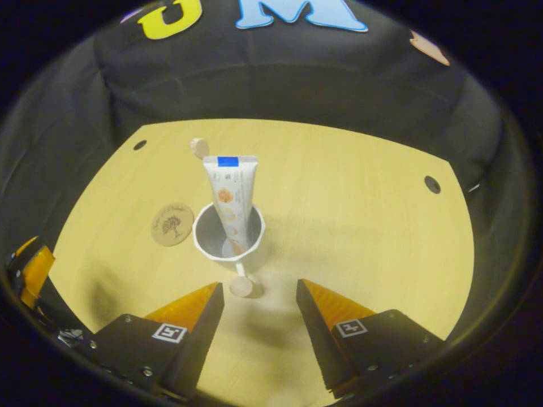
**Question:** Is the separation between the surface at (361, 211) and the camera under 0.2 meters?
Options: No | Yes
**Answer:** No

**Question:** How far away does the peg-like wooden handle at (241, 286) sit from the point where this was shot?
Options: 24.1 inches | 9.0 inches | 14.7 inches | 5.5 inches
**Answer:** 5.5 inches

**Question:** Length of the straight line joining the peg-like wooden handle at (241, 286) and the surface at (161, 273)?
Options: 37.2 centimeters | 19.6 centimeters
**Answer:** 19.6 centimeters

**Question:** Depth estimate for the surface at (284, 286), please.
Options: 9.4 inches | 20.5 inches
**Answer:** 9.4 inches

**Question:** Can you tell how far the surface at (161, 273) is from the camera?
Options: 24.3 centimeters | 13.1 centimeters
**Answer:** 24.3 centimeters

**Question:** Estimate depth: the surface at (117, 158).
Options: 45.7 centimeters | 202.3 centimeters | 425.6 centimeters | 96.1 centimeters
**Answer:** 45.7 centimeters

